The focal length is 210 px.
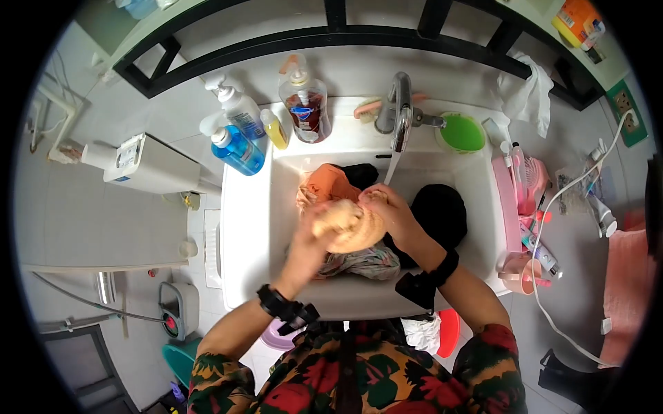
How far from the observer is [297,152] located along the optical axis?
0.47m

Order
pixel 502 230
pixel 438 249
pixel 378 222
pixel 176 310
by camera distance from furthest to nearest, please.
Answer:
pixel 176 310 → pixel 502 230 → pixel 378 222 → pixel 438 249

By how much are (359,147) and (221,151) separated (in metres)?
0.30

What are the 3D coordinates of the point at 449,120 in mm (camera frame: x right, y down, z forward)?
(275, -213, 448)

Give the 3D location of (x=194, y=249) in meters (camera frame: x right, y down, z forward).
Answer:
(-1.030, 0.308, 1.234)

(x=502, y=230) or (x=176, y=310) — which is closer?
(x=502, y=230)

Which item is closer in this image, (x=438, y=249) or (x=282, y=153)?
(x=438, y=249)

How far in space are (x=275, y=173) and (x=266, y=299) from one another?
0.29 m

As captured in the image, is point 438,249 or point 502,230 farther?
point 502,230

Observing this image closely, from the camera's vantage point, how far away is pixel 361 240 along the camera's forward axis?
1.033 ft

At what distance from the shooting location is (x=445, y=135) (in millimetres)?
453

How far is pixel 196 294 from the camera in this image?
1.20m

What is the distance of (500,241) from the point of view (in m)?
0.41

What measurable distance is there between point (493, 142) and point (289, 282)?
1.911ft

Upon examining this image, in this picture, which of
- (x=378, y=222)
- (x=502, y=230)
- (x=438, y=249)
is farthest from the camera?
(x=502, y=230)

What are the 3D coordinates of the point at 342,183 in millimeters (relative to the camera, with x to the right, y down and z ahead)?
(9, -53, 503)

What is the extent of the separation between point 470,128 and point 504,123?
158 mm

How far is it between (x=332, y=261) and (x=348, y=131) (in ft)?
0.99

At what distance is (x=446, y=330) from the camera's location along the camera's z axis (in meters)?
0.78

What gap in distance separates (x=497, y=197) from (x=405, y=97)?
1.227 feet

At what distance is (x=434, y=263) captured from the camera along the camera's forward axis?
0.28m

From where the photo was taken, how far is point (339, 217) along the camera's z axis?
31.7 centimetres

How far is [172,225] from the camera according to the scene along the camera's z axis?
1216 millimetres
